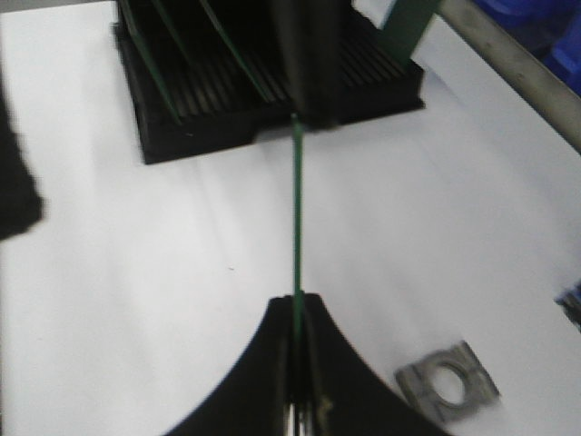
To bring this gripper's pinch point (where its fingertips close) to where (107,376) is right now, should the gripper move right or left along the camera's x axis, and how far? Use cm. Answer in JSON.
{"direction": "left", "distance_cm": 10.8}

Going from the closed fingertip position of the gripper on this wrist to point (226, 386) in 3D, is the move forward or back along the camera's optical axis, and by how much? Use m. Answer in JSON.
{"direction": "back", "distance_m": 0.041}

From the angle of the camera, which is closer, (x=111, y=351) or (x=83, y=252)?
(x=111, y=351)

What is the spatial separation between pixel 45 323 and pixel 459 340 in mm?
266

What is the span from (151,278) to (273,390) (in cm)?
24.9

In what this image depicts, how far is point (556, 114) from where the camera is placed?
0.439m

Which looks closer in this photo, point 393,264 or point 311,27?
point 311,27

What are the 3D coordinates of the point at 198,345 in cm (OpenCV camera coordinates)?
(-5.6, 8.6, 28.0)

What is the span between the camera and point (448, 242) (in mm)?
348

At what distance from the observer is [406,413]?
0.216ft

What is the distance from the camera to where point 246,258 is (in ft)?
1.054

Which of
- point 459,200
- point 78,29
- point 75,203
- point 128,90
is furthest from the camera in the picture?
point 78,29

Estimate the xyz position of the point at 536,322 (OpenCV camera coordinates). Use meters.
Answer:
(0.173, 0.080, 0.314)

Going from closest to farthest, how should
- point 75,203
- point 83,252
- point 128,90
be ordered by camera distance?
point 83,252
point 75,203
point 128,90

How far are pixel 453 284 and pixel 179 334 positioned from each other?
19.5 cm

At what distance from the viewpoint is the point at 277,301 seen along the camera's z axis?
110 mm

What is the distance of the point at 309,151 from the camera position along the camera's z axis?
39.2 cm

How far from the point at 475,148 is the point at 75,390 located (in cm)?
36.9

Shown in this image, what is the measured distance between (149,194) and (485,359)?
0.265 m

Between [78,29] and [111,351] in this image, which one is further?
[78,29]

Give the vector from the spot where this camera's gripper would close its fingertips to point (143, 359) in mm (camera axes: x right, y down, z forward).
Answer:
(-90, 59, 156)

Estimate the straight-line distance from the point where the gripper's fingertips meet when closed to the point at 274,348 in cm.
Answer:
3.1

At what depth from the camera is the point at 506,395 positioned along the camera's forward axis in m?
0.281

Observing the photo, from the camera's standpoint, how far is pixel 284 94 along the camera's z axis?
0.382m

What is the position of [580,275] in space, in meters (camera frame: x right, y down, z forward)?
(0.222, 0.051, 0.342)

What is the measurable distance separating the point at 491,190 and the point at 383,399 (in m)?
0.356

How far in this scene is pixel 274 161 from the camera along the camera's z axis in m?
0.381
